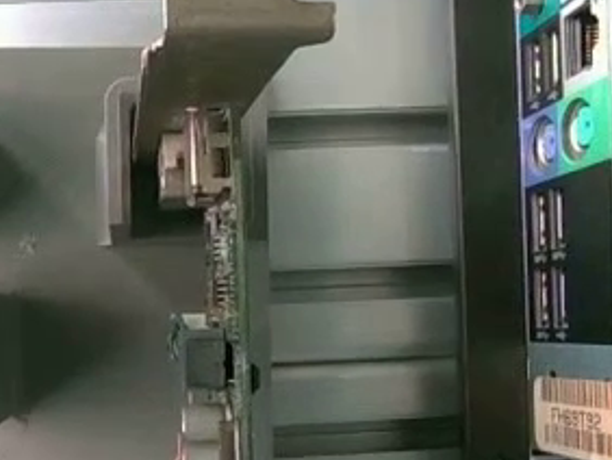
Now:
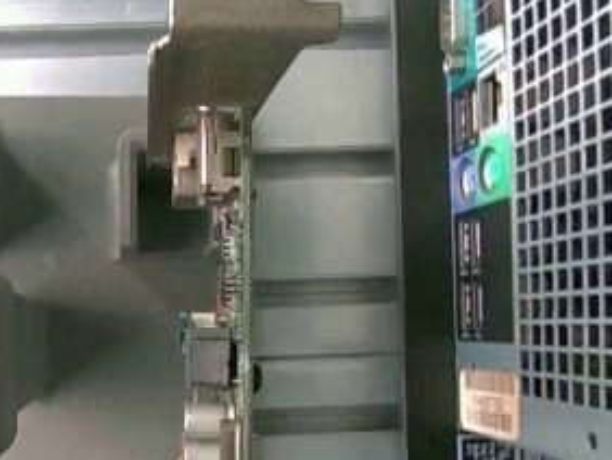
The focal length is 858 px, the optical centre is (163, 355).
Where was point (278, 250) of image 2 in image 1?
[299, 234]
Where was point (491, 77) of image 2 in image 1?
[581, 11]
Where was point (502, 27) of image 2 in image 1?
out of view
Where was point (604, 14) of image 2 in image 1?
out of view
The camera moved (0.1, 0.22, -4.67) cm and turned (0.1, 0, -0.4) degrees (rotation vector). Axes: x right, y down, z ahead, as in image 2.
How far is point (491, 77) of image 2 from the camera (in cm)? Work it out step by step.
Match in image 1: (581, 11)
Lens distortion: too large to triangulate
Depth by eye ≈ 22.0 cm
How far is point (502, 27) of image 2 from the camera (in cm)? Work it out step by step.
Match in image 1: out of view, so can't triangulate
Depth by eye ≈ 21.3 cm
